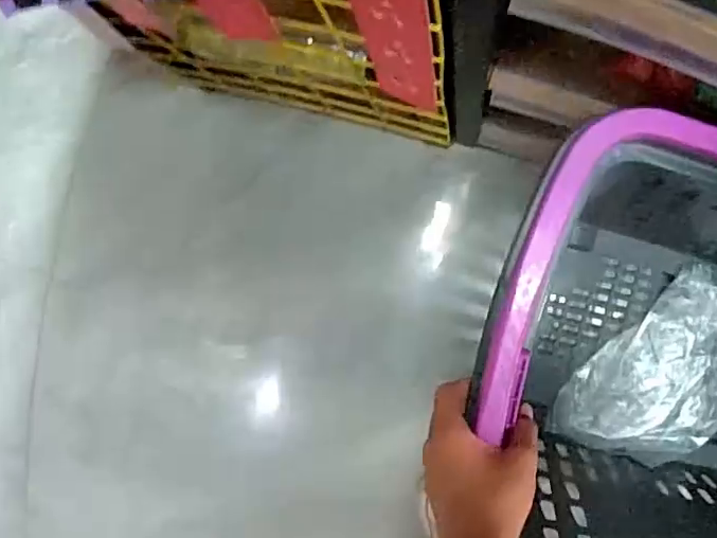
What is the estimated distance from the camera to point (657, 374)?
0.835m

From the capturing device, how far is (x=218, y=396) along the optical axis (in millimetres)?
1023

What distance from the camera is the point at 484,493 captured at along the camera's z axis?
42.4 centimetres

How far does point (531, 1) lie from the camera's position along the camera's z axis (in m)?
0.344

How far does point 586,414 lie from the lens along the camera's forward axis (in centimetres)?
85.5

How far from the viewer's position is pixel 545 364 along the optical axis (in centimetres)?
87.1
